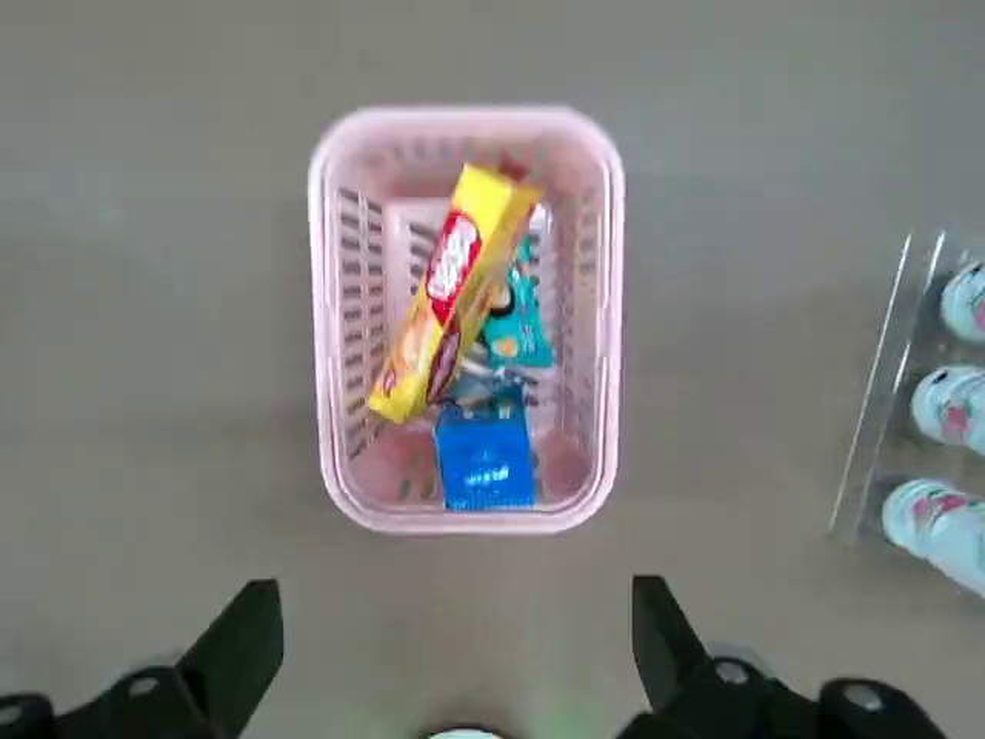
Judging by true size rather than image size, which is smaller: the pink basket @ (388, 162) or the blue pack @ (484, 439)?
the blue pack
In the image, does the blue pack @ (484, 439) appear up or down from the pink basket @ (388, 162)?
down
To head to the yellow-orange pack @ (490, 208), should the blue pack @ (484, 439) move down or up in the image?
up
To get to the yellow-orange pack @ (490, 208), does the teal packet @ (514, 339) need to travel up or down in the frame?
up
